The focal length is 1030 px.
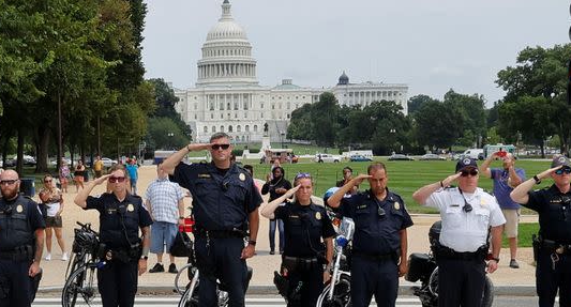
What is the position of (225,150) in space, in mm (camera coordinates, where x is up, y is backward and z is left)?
(29, -9294, 540)

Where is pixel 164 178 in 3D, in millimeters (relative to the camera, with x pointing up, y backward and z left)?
(-396, -16568, 1944)

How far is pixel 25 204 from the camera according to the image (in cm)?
988

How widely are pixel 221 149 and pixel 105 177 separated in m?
1.41

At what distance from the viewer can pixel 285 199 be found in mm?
10071

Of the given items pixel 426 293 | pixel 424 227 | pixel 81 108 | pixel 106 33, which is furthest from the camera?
pixel 81 108

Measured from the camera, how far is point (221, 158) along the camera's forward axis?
9.32 meters

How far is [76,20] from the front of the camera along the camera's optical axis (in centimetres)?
3280

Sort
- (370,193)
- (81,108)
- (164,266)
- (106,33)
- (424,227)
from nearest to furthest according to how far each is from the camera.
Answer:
(370,193), (164,266), (424,227), (106,33), (81,108)

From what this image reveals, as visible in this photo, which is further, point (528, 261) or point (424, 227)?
point (424, 227)

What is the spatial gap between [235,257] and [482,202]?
2379 mm

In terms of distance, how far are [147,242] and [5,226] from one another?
137 cm

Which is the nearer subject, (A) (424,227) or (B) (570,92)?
(B) (570,92)

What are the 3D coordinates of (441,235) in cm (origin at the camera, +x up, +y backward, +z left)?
(-78, -979, -147)

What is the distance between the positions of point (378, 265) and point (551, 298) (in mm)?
1723

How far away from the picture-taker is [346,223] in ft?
42.6

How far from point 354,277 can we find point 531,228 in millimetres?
17311

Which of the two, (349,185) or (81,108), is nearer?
(349,185)

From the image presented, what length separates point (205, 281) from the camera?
31.0 feet

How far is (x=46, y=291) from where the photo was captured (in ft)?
48.9

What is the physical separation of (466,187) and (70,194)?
37086mm

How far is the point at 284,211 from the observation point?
387 inches

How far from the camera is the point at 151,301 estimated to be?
46.0 ft
